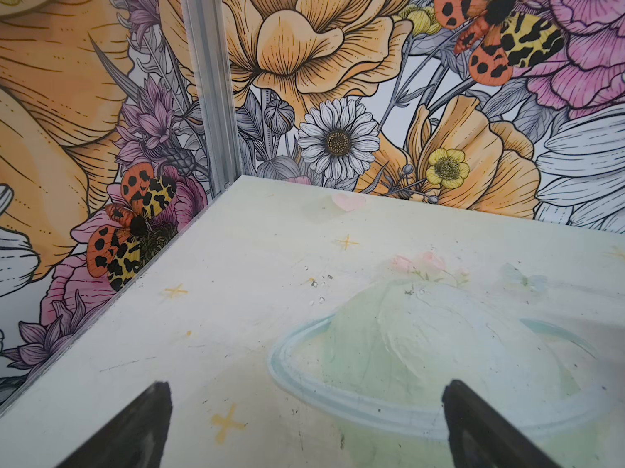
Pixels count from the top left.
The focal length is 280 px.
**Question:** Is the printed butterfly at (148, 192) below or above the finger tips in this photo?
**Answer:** above

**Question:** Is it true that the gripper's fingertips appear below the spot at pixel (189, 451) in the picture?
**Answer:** no

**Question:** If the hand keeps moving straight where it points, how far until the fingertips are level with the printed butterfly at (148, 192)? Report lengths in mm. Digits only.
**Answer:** 274

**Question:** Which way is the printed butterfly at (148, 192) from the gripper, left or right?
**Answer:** left

